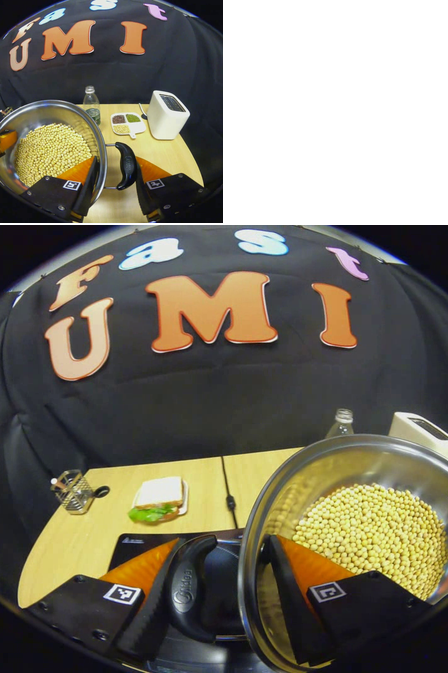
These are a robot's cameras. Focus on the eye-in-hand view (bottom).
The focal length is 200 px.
Estimate how far from the lens the sandwich at x=160, y=499 is.
A) 38 cm B) 23 cm C) 62 cm
A) 38 cm
The surface at x=204, y=408 nearer to the lens than the surface at x=105, y=520?
A) No B) Yes
A) No
Please compute the straight-line distance between the sandwich at x=160, y=499 and the surface at x=204, y=408.
A) 33 cm B) 15 cm C) 72 cm
A) 33 cm
Depth to the surface at x=322, y=370, please.
A) 77 cm B) 49 cm
B) 49 cm
Estimate depth: the surface at x=102, y=480.
A) 52 cm B) 25 cm
A) 52 cm
What is the distance between the camera and the surface at x=281, y=525?
A) 16 cm B) 3 cm C) 7 cm
A) 16 cm
For this image, determine the depth of the surface at x=356, y=342.
A) 42 cm B) 79 cm
A) 42 cm
How far are the surface at x=105, y=520 and the surface at x=356, y=342 from each other?
A) 45 cm B) 87 cm
B) 87 cm
